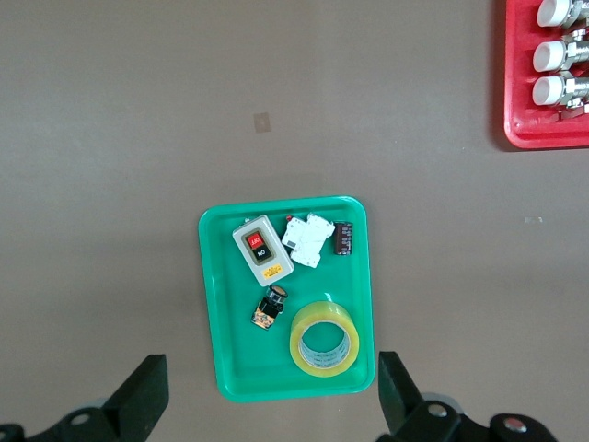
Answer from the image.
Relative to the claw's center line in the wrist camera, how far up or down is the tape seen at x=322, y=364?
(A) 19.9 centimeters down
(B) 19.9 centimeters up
(A) 19.9 centimeters down
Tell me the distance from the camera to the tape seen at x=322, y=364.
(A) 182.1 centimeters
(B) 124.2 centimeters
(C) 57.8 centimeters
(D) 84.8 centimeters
(C) 57.8 centimeters
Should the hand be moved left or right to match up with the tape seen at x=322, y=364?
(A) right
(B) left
(A) right
